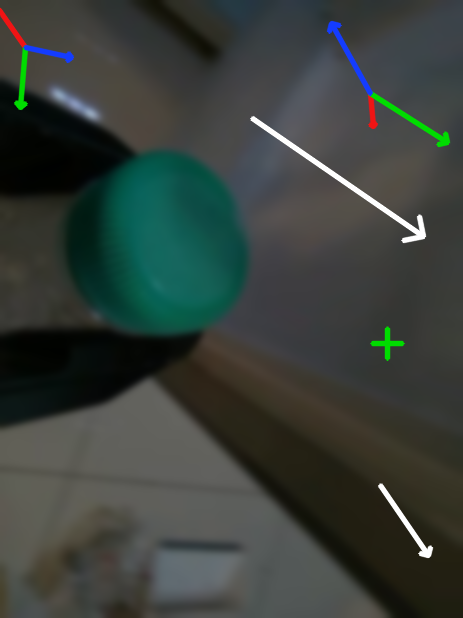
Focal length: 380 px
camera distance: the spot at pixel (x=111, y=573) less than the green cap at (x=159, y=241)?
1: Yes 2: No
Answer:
2
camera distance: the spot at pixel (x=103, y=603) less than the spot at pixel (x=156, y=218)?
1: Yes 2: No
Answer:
2
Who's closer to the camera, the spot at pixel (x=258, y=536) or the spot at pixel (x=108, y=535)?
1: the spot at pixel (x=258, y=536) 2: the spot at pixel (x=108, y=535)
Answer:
2
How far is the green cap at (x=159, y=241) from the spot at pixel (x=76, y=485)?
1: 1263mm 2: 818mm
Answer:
2
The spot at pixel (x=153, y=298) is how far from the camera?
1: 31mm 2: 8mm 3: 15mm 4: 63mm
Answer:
4
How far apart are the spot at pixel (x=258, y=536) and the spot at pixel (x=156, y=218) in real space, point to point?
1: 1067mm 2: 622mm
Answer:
1
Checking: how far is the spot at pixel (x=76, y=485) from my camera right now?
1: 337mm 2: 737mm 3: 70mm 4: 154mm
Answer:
2
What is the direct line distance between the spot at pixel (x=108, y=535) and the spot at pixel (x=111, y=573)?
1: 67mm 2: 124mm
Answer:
1
